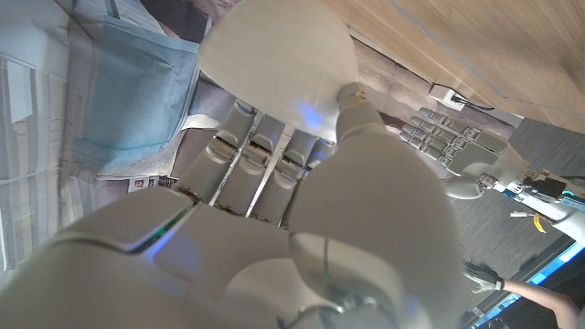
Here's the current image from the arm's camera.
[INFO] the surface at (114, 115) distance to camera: 47.2 cm.
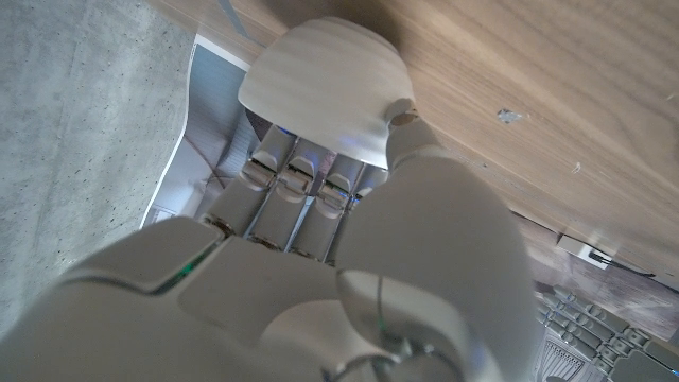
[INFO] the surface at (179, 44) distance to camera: 61.5 cm.
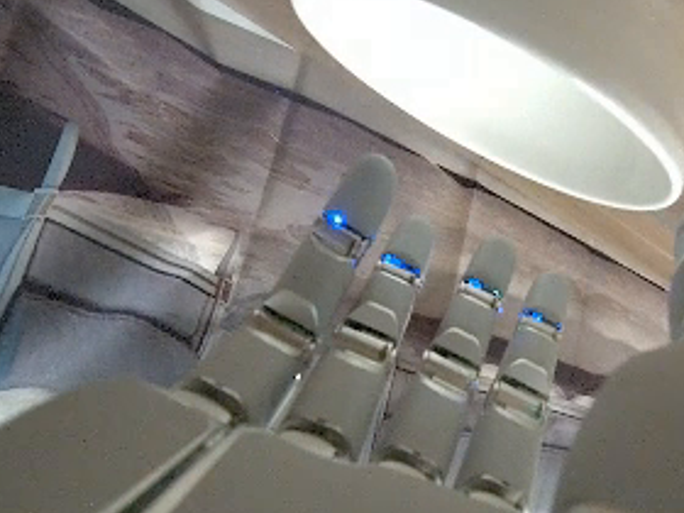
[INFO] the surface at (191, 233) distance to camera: 59.4 cm.
